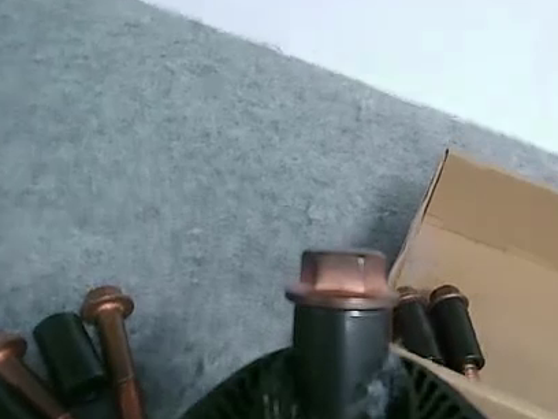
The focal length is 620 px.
Relative to the copper bolt located at x=107, y=304, is the camera's pointing error a leftward one? no
Which side edge, left or right, could the copper bolt located at x=107, y=304 reach only after the longer sideways trip? right
